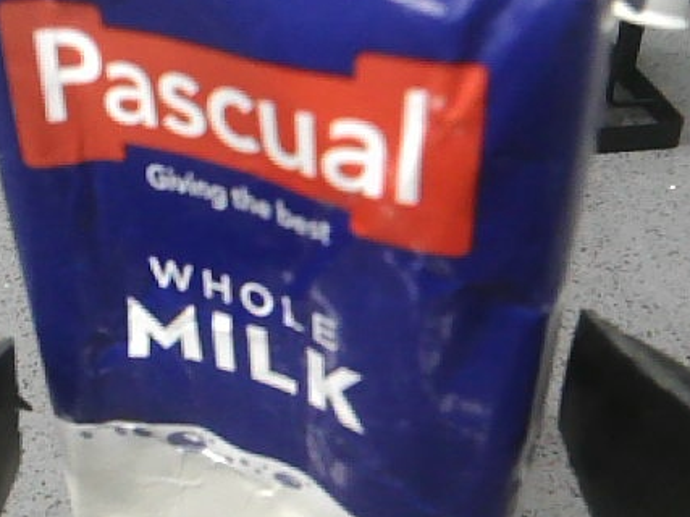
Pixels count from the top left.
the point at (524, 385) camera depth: 10 centimeters
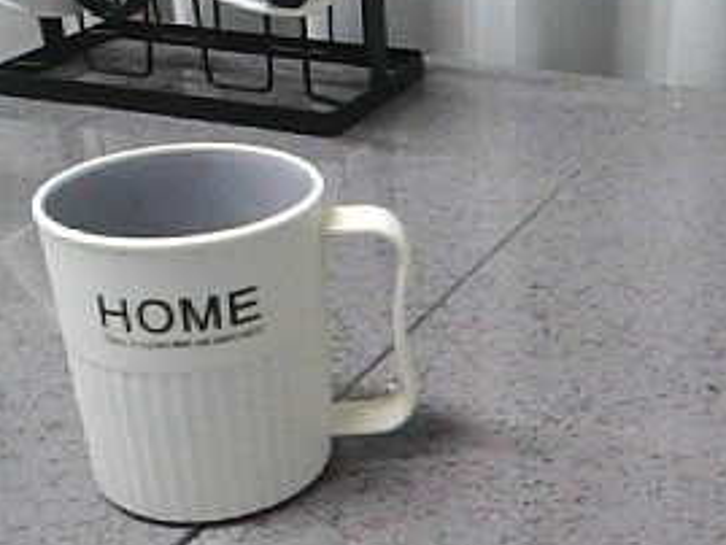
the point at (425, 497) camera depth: 42 centimeters
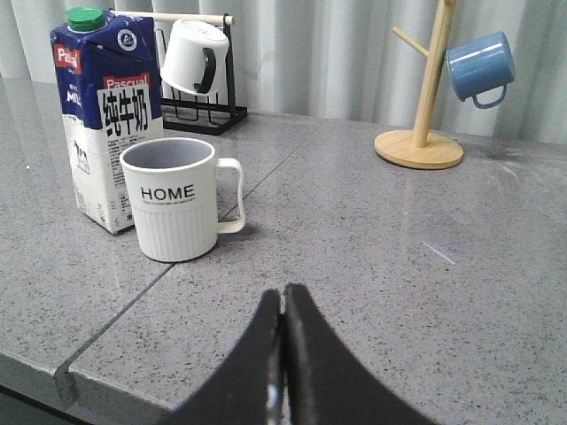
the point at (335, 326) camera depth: 34 centimeters
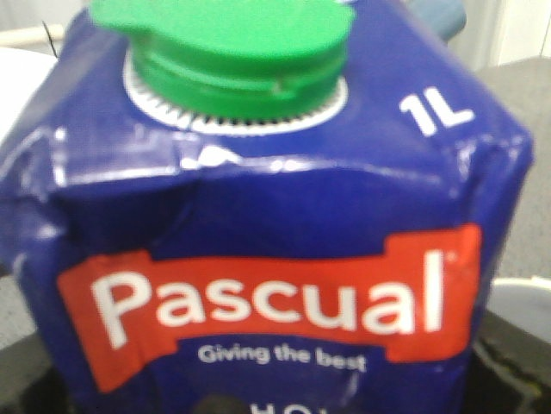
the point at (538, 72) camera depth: 73 centimeters
